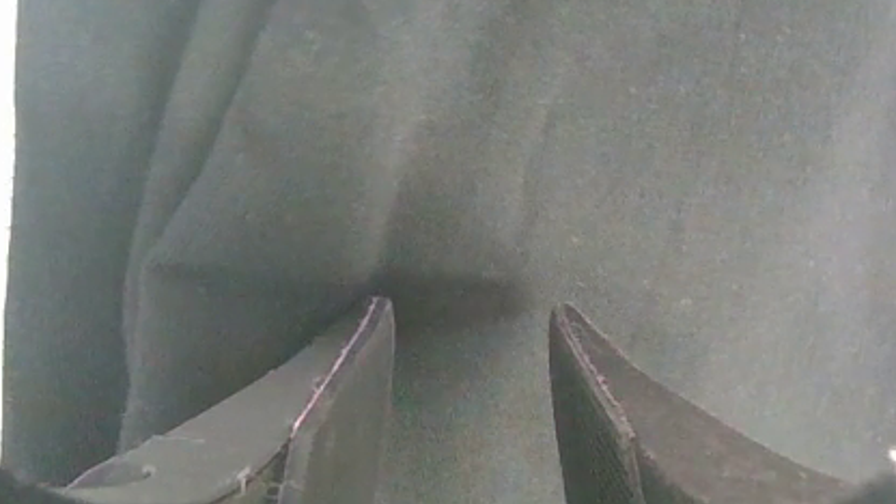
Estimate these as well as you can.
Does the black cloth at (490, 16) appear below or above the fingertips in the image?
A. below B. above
B

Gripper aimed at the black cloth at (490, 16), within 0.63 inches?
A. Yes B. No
B

